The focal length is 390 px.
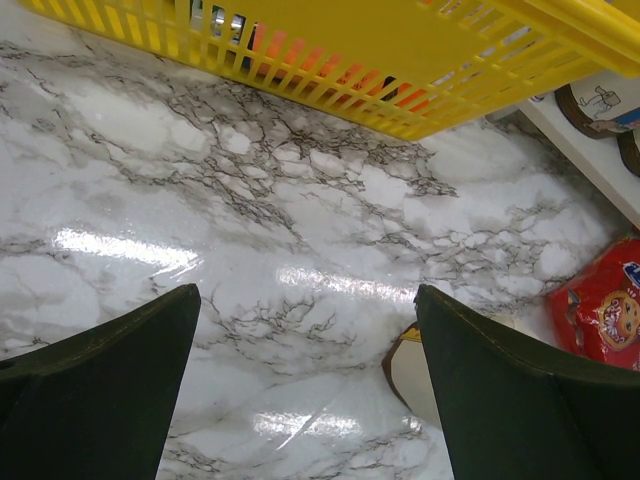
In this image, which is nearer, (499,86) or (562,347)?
(499,86)

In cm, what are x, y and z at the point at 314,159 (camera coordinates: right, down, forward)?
(-0.8, -8.6, 39.6)

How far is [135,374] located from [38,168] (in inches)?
11.38

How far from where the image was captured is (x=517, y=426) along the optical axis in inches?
2.89

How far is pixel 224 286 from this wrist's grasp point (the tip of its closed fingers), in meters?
0.217

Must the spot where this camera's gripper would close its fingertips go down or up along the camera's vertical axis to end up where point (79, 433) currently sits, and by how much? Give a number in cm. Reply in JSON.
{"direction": "down", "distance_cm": 1.9}

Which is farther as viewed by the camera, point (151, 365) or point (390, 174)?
point (390, 174)

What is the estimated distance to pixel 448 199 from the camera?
452mm

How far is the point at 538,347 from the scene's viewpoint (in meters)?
0.087

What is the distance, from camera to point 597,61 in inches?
9.15

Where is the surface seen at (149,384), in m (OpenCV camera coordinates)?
(-0.049, 0.039, 0.109)

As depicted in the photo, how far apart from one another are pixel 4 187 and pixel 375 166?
32.9 centimetres

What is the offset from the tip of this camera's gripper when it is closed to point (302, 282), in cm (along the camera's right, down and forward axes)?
(-1.3, 1.7, 22.7)

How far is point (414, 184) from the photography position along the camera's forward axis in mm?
437

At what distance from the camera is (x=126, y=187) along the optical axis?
12.99 inches

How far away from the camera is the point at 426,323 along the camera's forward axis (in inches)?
5.38

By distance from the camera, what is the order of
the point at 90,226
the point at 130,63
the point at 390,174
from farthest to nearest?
the point at 390,174 → the point at 130,63 → the point at 90,226

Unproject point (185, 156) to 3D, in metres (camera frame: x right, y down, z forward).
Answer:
(-0.123, -0.079, 0.350)

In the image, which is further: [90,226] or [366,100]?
[366,100]

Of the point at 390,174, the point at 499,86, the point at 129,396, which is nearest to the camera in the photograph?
the point at 129,396

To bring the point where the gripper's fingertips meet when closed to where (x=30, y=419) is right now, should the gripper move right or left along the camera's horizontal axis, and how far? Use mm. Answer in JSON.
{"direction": "left", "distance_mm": 43}

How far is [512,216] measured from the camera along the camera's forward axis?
485 millimetres

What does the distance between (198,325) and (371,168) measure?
0.234 metres

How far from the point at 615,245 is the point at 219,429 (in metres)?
0.533

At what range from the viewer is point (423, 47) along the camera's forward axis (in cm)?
26.3

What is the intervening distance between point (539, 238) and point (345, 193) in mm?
274

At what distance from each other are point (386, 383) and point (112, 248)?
0.285 m
